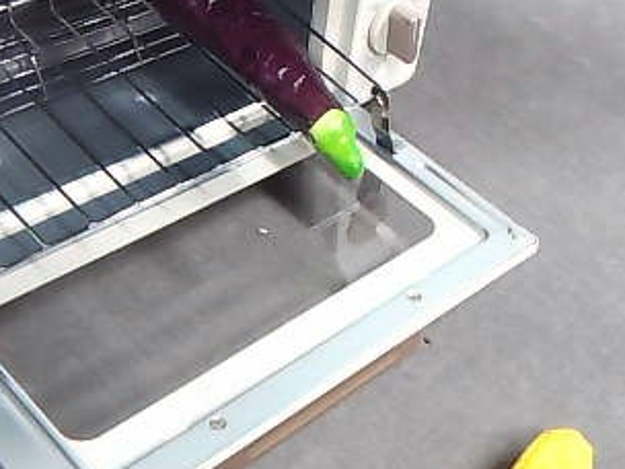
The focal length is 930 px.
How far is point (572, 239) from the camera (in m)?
0.576
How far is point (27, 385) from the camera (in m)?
0.453
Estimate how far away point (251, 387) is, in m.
0.414
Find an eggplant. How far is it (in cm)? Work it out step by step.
Location: (204, 3)
Edges: (245, 79), (287, 31)
Size in pixels = sqrt((287 - 245)**2 + (79 - 31)**2) = 64 px
Actual size ~ 3.3 cm
Depth = focal length * actual size / size in pixels = 930 * 3.3 / 64 = 48.0 cm
